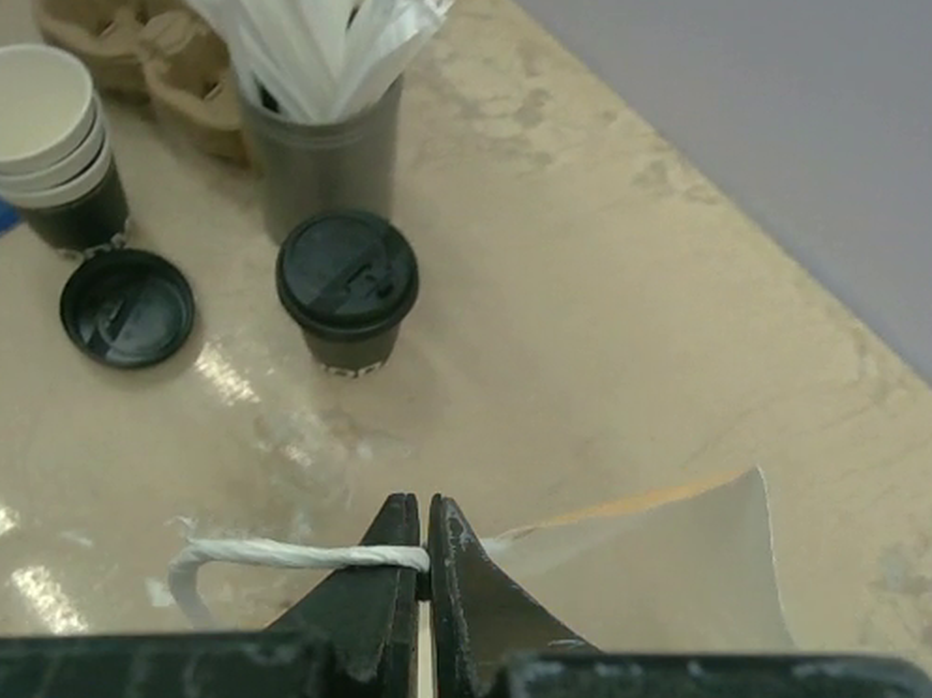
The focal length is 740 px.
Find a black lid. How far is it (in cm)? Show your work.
Location: (124, 303)
Edge pixels: (60, 308), (194, 308)
Size in pixels = 194 - 60 = 134 px
Physical size: about 9.1 cm
Depth = focal length * physical size / size in pixels = 740 * 9.1 / 134 = 50.3 cm
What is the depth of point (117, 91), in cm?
61.9
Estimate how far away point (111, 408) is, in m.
0.530
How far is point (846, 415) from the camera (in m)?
0.581
